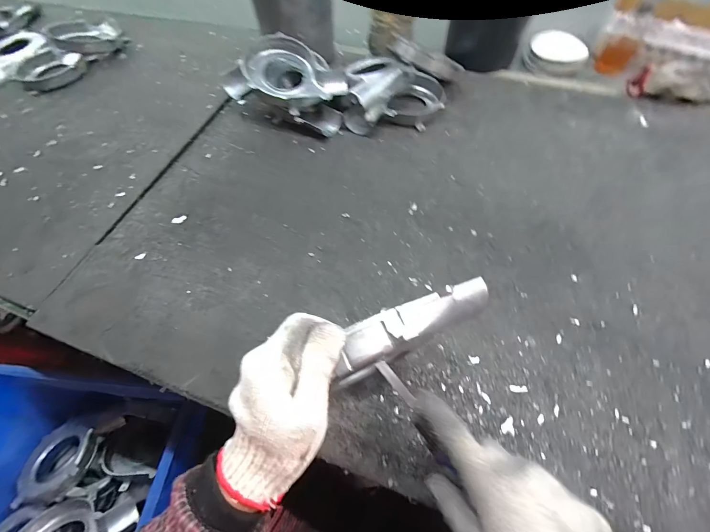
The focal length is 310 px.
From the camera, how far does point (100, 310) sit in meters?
0.430

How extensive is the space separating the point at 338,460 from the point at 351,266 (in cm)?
24.1

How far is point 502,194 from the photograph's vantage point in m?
0.523

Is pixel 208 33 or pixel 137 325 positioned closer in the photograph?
pixel 137 325

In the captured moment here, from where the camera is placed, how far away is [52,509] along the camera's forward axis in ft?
1.879

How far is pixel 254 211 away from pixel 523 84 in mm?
621

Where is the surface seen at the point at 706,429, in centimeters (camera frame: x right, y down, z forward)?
(38.5, 17.9, 34.5)

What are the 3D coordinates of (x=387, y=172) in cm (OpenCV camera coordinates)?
(5.8, -16.7, 56.0)

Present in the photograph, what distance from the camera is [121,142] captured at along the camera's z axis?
2.059ft

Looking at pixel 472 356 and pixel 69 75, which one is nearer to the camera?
pixel 472 356

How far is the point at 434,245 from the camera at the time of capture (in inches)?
18.79

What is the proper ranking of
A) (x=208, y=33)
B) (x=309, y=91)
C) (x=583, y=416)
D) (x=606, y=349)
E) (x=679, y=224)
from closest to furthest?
(x=583, y=416), (x=606, y=349), (x=679, y=224), (x=309, y=91), (x=208, y=33)

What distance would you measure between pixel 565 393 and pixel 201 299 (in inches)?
18.76

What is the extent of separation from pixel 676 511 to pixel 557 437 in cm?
11.6

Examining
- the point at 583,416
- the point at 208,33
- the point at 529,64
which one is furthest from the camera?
the point at 208,33

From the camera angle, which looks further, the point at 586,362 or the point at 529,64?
the point at 529,64

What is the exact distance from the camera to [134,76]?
769mm

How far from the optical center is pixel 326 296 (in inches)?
17.21

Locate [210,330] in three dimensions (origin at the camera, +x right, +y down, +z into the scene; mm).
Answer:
(-190, 85, 414)

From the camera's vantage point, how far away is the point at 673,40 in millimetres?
657

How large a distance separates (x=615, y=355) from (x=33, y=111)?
117.8cm

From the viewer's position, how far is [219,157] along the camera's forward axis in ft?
1.929

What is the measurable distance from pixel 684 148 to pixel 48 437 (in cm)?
132.9
